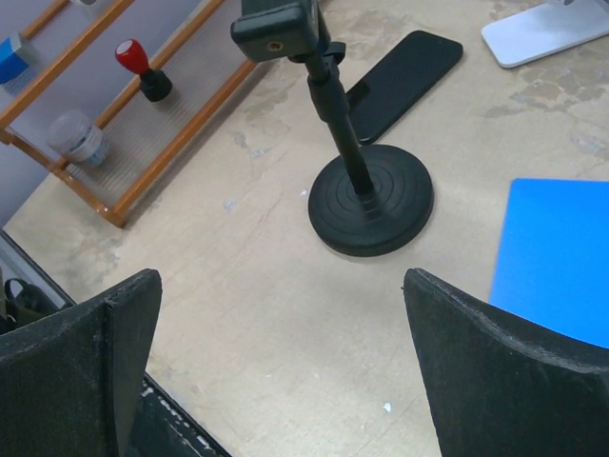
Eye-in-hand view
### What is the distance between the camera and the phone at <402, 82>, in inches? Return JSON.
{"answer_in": 17.0}

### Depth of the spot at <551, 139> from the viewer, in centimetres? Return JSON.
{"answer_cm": 35.2}

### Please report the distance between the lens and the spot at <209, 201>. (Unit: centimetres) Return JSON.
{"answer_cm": 45.4}

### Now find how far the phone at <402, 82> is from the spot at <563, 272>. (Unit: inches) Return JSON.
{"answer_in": 9.5}

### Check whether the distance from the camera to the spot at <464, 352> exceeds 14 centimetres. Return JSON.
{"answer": false}

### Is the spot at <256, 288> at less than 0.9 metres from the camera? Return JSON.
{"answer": true}

